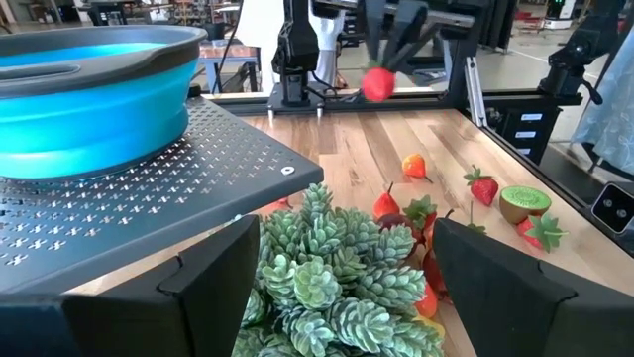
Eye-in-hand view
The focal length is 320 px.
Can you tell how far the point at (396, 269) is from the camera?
About 16.1 cm
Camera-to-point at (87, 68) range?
About 15.8 cm
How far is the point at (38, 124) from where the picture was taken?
About 17.8 cm
